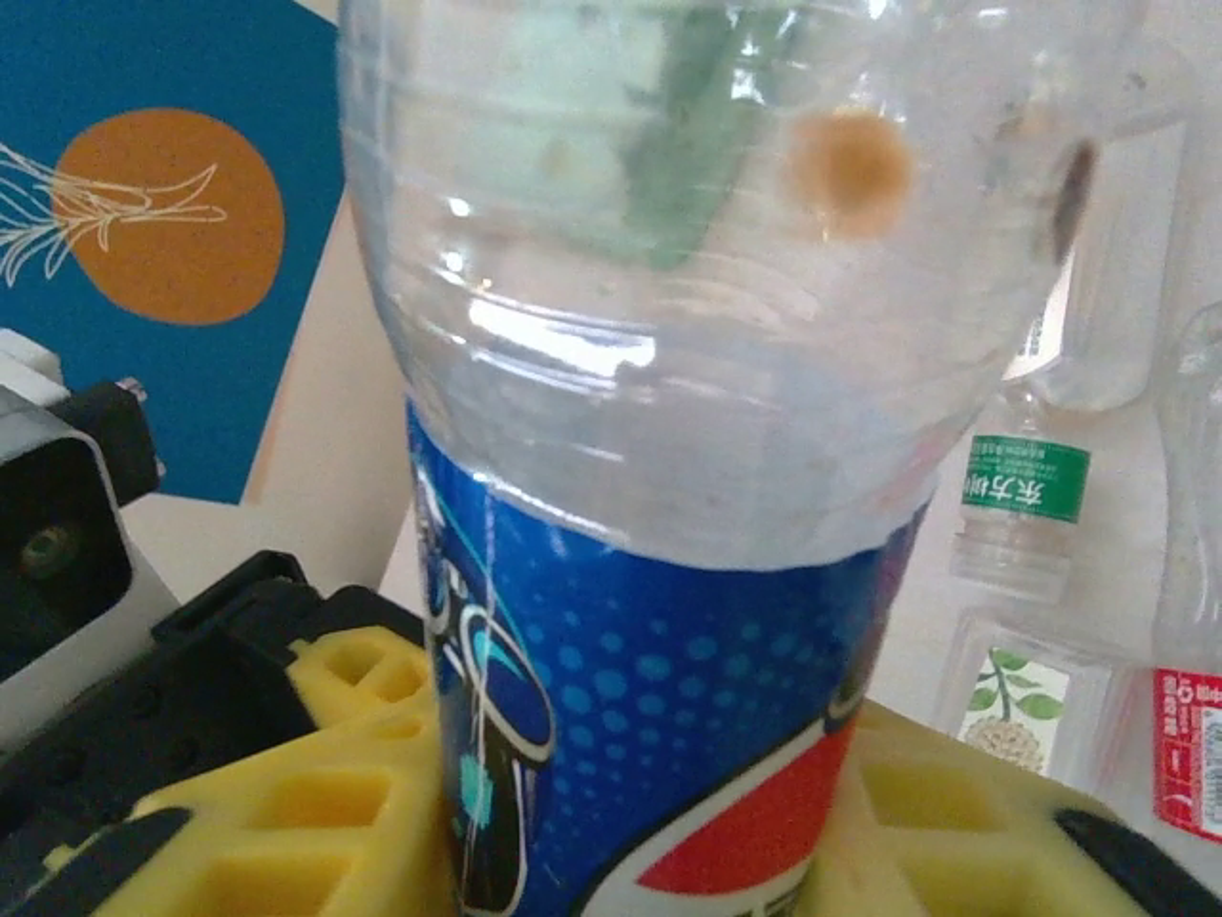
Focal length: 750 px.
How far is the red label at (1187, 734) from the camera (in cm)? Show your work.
Actual size: about 4.4 cm
Opposite edges: (1187, 673), (1187, 830)
Size in the image = 830 - 673 = 157 px
Depth = focal length * actual size / size in the image = 750 * 4.4 / 157 = 21.0 cm
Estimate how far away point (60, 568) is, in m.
0.129
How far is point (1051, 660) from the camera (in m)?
0.245
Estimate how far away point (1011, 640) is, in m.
0.256
